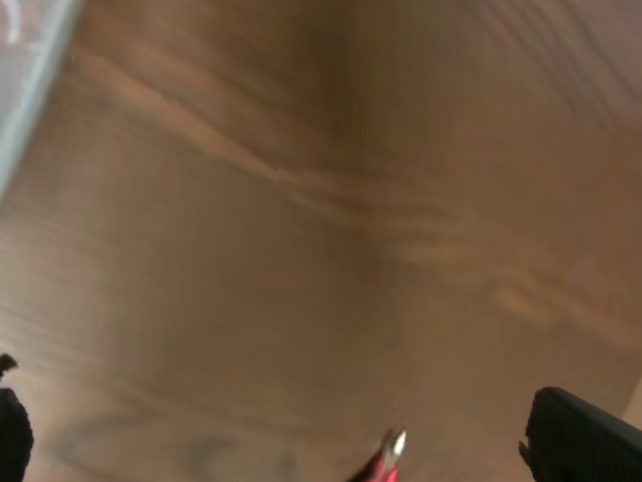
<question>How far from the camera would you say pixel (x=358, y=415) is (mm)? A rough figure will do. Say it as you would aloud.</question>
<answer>four hundred thirty-seven millimetres</answer>
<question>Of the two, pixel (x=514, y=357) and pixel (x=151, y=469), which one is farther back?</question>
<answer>pixel (x=514, y=357)</answer>
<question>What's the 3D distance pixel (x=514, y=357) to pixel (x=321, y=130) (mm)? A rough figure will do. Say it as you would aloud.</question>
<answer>three hundred millimetres</answer>
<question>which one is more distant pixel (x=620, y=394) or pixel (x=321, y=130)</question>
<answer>pixel (x=620, y=394)</answer>
